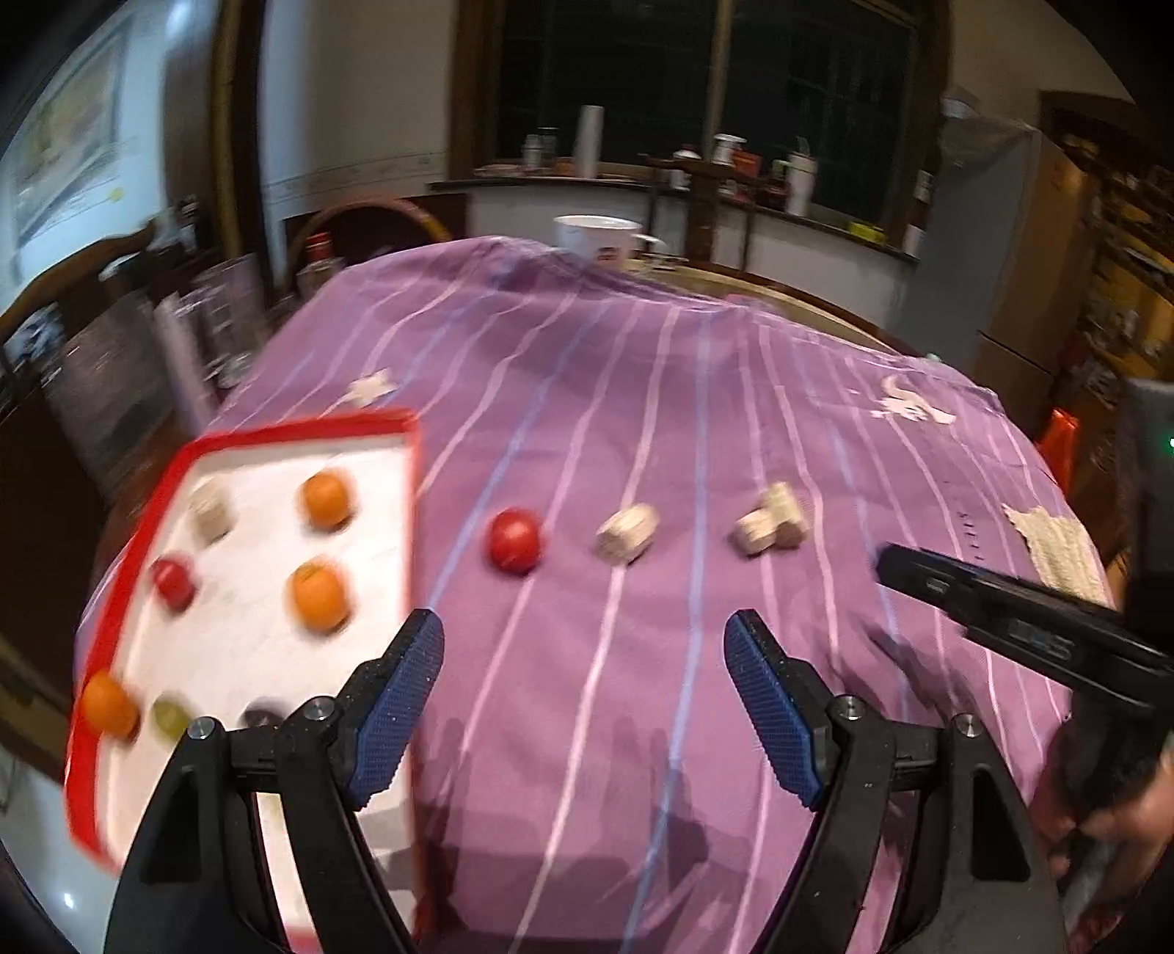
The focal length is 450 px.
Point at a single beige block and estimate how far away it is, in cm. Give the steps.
Position in the image: (626, 532)
Edge pixels: (603, 558), (653, 508)
Apparent span = √((653 - 603)² + (558 - 508)²) = 71 px
Real span ≈ 3.8 cm
Distance = focal length · real span / apparent span = 450 · 3.8 / 71 = 24.1 cm
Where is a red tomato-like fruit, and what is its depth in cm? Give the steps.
Position in the image: (515, 539)
Edge pixels: (514, 508), (514, 575)
Apparent span = 575 - 508 = 67 px
Real span ≈ 3.4 cm
Distance = focal length · real span / apparent span = 450 · 3.4 / 67 = 22.8 cm
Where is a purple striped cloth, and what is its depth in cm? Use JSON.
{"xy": [660, 411], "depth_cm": 35.3}
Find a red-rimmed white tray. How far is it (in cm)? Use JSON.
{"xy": [220, 448], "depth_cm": 25.8}
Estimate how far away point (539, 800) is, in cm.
15.0
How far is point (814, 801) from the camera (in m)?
0.06
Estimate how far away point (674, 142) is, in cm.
123.5
